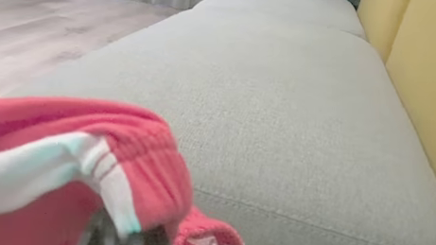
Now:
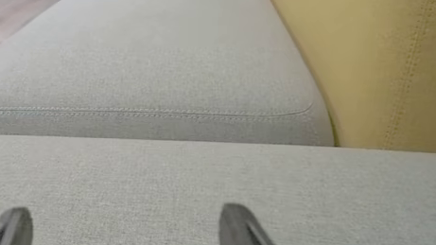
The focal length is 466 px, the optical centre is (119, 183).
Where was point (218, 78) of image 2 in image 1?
[326, 175]
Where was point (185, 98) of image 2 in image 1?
[279, 194]
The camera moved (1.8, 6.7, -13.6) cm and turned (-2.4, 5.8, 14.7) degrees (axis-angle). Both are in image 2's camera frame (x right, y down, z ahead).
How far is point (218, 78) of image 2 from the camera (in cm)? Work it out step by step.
In image 1: (326, 175)
Lens distortion: small
Corrected for the turn = (326, 175) rotated by (2.4, -5.8, -14.7) degrees = (262, 112)
Disparity in x = 262 − 218 = 44 px
Pixels from centre = 262 − 119 = 143 px
Depth = (focal length × move right − pixels from centre × move ahead) / disparity = (466 × 1.8 − 143 × (-13.6)) / 44 = (838.8 − (-1944.8)) / 44 = 2783.6 / 44 = 63.3 cm
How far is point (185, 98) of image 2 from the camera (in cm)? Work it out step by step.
In image 1: (279, 194)
Lens distortion: small
Corrected for the turn = (279, 194) rotated by (2.4, -5.8, -14.7) degrees = (224, 141)
Disparity in y = 141 − 98 = 43 px
Pixels from centre = 141 − 183 = -42 px
Depth = (focal length × move down − pixels from centre × move ahead) / disparity = (466 × 6.7 − (-42) × (-13.6)) / 43 = (3122.2 − 571.2) / 43 = 2551 / 43 = 59.3 cm
